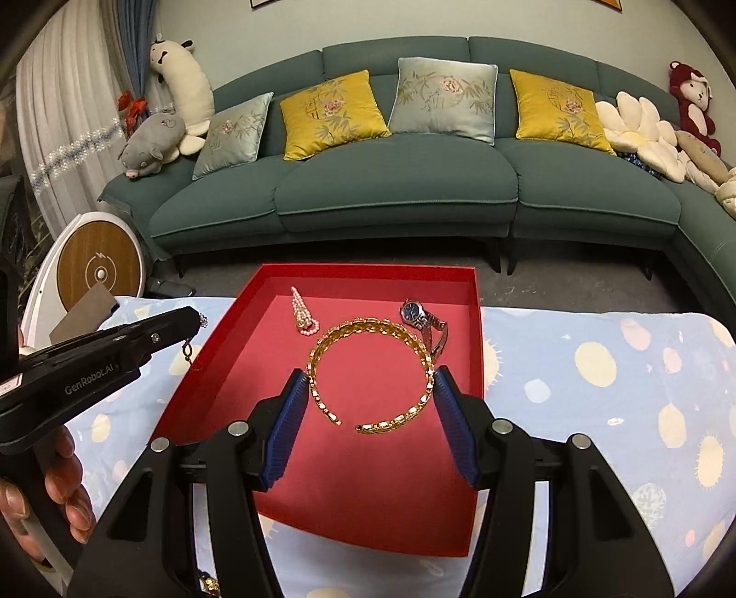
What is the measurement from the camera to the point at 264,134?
111.9 cm

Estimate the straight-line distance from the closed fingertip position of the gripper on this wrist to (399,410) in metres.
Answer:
0.107

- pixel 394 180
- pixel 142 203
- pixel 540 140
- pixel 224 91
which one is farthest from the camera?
pixel 224 91

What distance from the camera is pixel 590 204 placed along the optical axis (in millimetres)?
577

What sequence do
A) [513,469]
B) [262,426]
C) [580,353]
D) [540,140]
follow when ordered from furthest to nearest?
[540,140] → [580,353] → [262,426] → [513,469]

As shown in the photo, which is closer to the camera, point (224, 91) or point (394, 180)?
point (394, 180)

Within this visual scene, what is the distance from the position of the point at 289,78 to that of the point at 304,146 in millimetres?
558

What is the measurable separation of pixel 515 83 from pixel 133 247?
182.2cm

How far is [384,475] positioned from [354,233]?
2.439ft

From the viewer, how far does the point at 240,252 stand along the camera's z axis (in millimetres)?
1292

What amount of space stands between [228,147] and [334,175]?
68.5cm

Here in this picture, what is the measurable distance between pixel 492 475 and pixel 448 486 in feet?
0.441

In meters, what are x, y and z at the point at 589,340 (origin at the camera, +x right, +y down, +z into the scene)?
(0.226, 0.043, 0.223)

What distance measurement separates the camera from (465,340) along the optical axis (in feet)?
0.843

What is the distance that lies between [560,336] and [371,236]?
67.8 cm

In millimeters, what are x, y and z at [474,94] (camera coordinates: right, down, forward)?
(400, -767, 808)

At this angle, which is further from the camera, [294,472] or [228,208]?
[228,208]

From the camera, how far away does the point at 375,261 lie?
3.468 ft

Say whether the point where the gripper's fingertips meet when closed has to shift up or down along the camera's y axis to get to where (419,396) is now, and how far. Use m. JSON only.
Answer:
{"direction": "down", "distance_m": 0.045}

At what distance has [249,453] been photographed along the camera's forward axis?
6.9 centimetres

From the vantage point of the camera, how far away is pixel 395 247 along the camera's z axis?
43.27 inches

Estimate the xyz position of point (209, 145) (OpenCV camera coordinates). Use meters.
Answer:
(-0.773, -0.749, 1.079)

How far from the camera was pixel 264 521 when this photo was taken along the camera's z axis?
154mm

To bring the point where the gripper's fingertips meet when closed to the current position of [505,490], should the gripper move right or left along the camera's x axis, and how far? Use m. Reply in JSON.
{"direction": "right", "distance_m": 0.033}

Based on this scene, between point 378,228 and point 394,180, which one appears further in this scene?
point 378,228

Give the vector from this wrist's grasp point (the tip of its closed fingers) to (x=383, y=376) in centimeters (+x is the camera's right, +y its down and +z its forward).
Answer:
(1.2, 3.3, 11.6)

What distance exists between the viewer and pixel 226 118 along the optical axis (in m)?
1.058
